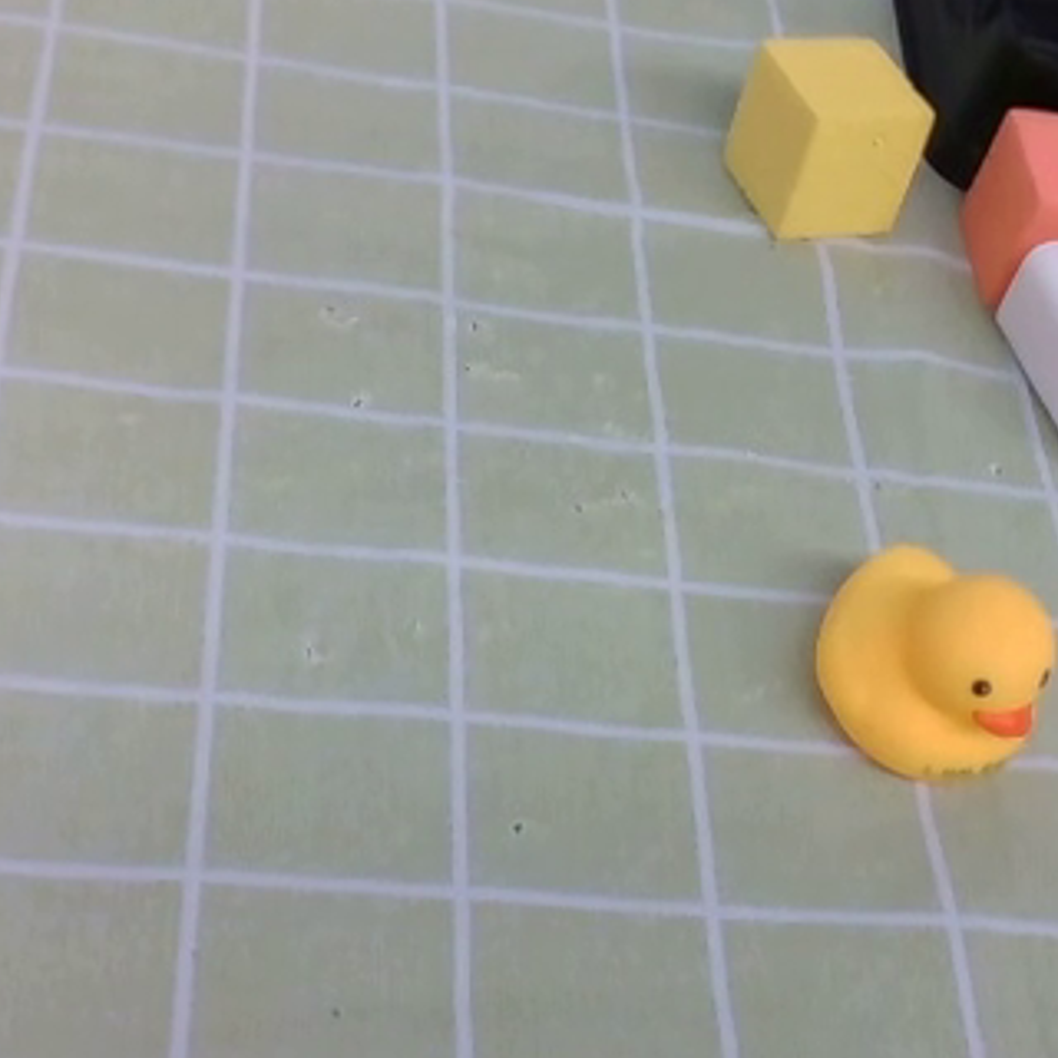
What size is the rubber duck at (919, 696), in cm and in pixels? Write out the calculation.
Real size: about 4.1 cm
Edge pixels: (893, 772), (961, 576)
Apparent size = sqrt((961 - 893)^2 + (772 - 576)^2) = 207 px
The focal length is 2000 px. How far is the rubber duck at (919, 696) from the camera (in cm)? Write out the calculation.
Depth = focal length * real size / apparent size = 2000 * 4.1 / 207 = 39.6 cm
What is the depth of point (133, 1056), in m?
0.32
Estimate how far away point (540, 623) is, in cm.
40.3
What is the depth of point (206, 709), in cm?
36.9
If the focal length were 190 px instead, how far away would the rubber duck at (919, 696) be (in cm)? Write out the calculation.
Depth = focal length * real size / apparent size = 190 * 4.1 / 207 = 3.8 cm
